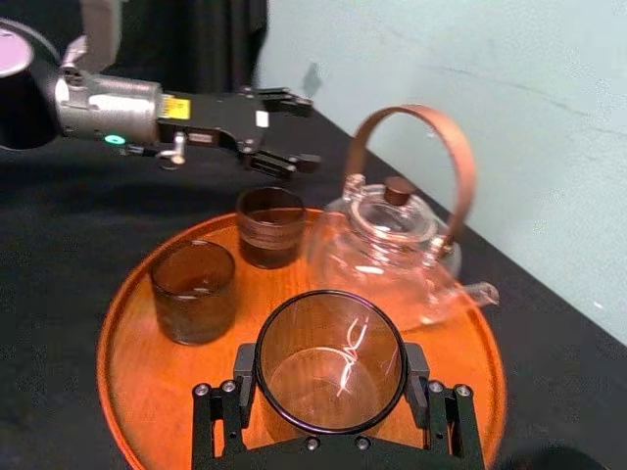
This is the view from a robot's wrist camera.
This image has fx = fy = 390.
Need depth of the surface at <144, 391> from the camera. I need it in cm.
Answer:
about 28.3 cm
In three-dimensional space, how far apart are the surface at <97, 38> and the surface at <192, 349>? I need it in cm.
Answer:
about 25.0 cm
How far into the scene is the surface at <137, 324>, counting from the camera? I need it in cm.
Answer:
about 33.0 cm
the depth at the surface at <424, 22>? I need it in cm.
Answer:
about 52.7 cm
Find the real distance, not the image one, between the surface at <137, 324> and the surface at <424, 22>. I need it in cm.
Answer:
about 52.0 cm
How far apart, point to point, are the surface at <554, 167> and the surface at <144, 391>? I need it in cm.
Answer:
about 45.0 cm
